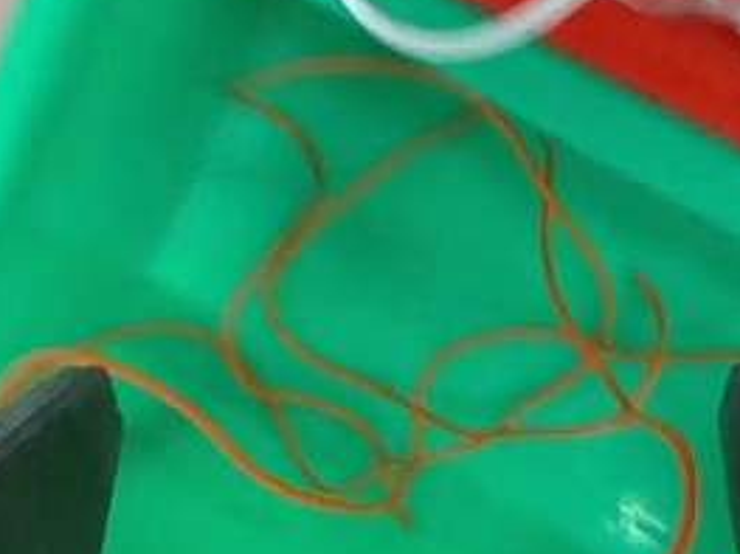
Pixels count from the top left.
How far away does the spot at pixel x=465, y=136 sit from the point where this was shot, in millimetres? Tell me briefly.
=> The depth of the spot at pixel x=465, y=136 is 251 mm.
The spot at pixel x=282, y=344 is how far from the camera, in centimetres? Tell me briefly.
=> The spot at pixel x=282, y=344 appears at a camera distance of 27.2 cm.
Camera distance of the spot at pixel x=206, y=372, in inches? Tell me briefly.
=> In this image, the depth of the spot at pixel x=206, y=372 is roughly 10.9 in.
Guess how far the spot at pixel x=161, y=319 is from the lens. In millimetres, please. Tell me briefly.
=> The distance between the lens and the spot at pixel x=161, y=319 is 277 mm.
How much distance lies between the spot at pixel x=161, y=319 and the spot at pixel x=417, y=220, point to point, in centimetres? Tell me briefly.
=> distance from the spot at pixel x=161, y=319 to the spot at pixel x=417, y=220 is roughly 6.4 cm
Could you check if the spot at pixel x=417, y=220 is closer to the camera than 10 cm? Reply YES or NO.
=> NO
